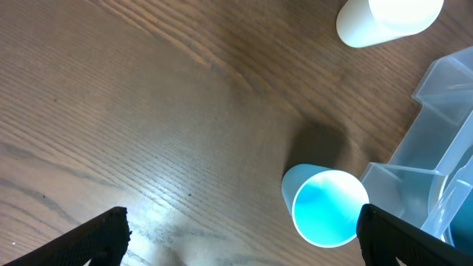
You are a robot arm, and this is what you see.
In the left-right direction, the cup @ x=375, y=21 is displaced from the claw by 12.9 centimeters to the right.
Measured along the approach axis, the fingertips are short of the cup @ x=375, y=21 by 17.6 centimeters.
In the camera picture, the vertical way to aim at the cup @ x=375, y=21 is up.
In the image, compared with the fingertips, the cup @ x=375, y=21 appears higher.
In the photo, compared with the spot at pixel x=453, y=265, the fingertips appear higher.
